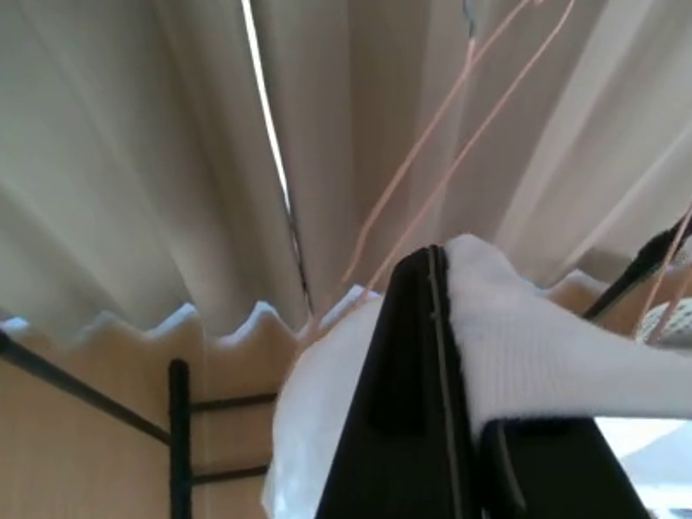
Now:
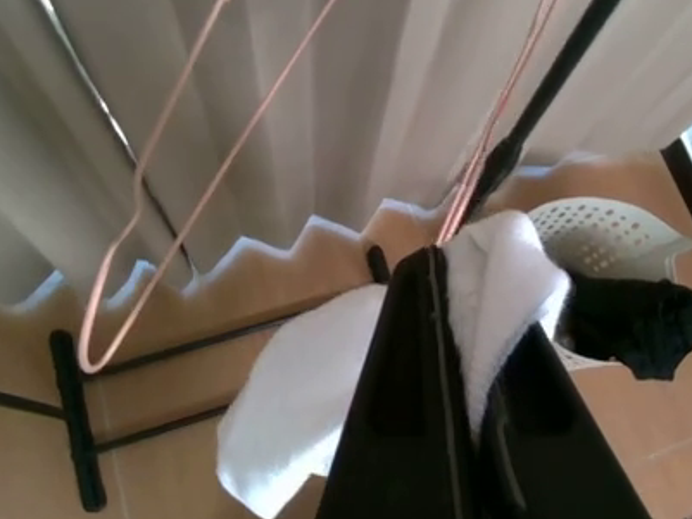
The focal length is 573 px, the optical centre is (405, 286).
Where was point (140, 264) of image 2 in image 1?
[261, 305]
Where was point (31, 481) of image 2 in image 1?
[129, 501]
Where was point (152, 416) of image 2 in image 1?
[249, 456]
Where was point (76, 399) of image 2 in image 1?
[183, 428]
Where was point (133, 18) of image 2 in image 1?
[320, 85]
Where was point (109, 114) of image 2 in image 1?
[278, 168]
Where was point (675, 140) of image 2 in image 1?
out of view
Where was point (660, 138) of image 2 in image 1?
out of view
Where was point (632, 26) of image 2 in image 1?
out of view
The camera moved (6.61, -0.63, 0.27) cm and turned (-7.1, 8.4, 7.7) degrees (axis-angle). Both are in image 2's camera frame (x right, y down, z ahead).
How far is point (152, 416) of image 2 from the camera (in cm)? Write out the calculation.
Same point in image 1: (249, 456)
Lens distortion: small
With the camera's turn undone = (249, 456) rotated by (7.1, -8.4, -7.7) degrees = (182, 413)
Parallax in x = 182 - 152 = 30 px
Pixels from centre = 182 - 405 = -223 px
Depth = (focal length * move right - pixels from centre * move ahead) / parallax = (573 * 6.61 - (-223) * 0.27) / 30 = (3787.53 - (-60.21)) / 30 = 3847.74 / 30 = 128.3 cm
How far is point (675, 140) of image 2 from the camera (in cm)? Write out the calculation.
Same point in image 1: out of view, so can't triangulate
Estimated depth ~ 169.0 cm
